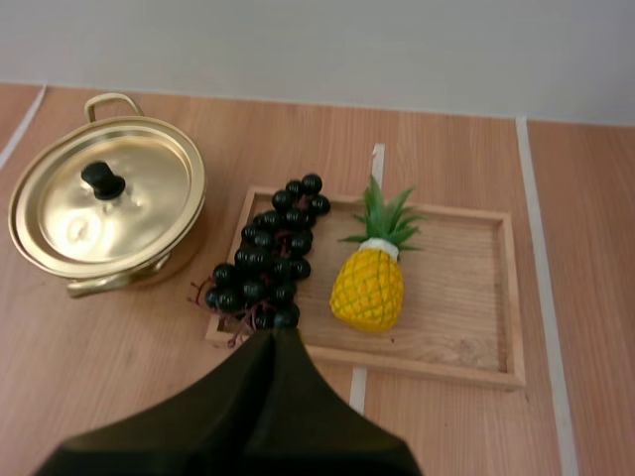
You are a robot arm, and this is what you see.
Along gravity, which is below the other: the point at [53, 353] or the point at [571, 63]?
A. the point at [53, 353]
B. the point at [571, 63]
A
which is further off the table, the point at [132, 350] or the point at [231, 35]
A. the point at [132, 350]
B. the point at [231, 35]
B
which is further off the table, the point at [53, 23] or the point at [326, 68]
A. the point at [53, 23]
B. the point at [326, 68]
A
